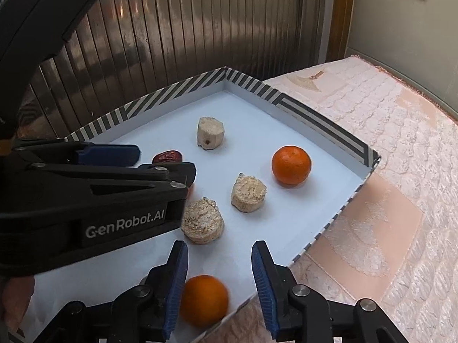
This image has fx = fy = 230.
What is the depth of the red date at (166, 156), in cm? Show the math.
True size: about 2.6 cm
Edges: (153, 157), (182, 155)
Apparent size = sqrt((182 - 153)^2 + (157 - 155)^2) = 29 px
Depth = focal length * true size / apparent size = 230 * 2.6 / 29 = 20.6 cm
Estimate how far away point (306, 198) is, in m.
0.182
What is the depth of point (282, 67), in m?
0.544
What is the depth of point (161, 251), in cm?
16.0
